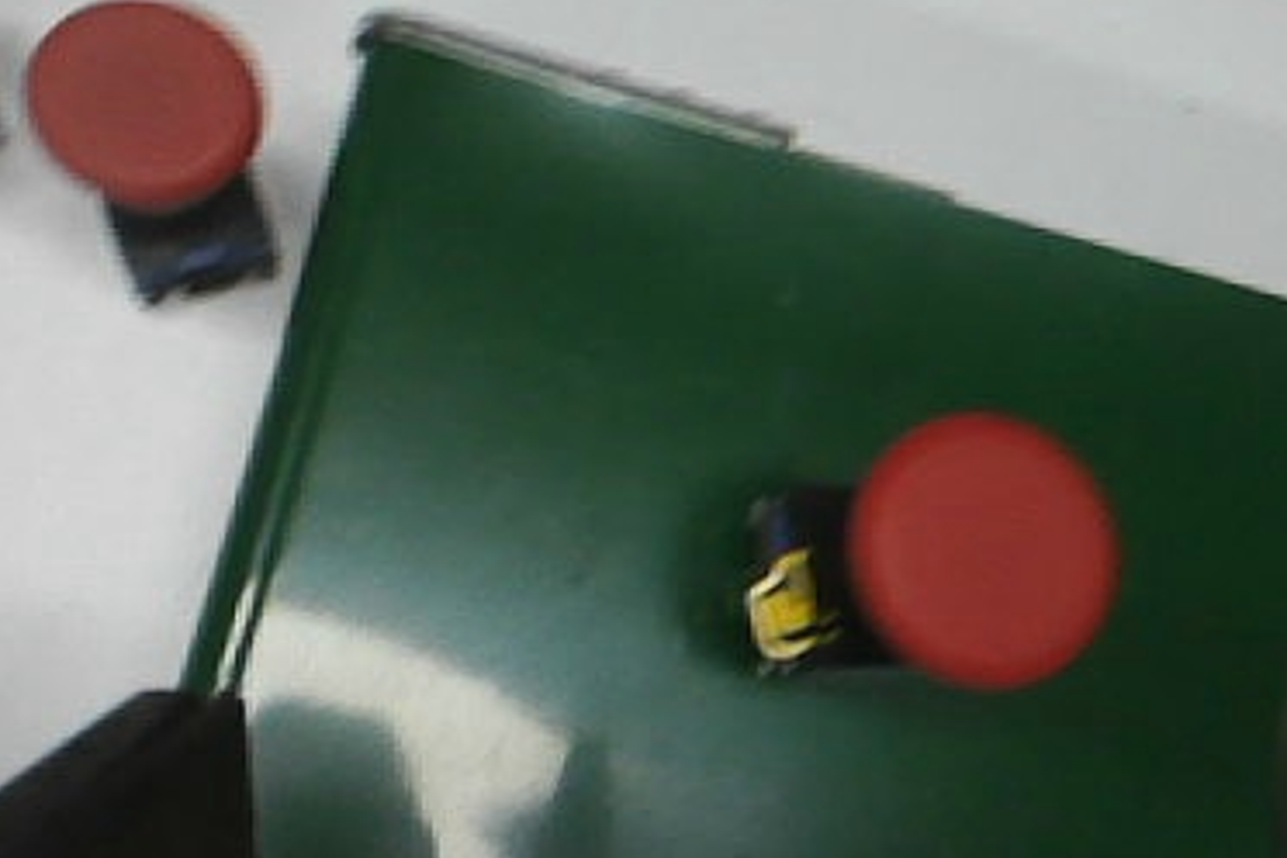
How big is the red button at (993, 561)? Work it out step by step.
True size: about 3.4 cm
Edges: (885, 453), (1081, 648)
Size in the image = sqrt((1081 - 885)^2 + (648 - 453)^2) = 276 px
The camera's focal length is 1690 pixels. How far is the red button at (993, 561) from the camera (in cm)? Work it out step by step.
Distance from the camera = focal length * true size / size in the image = 1690 * 3.4 / 276 = 20.8 cm
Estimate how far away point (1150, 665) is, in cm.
31.3
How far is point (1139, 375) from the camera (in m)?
0.323
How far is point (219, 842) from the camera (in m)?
0.105
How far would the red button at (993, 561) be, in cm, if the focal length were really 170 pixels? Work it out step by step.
Distance from the camera = focal length * true size / size in the image = 170 * 3.4 / 276 = 2.1 cm
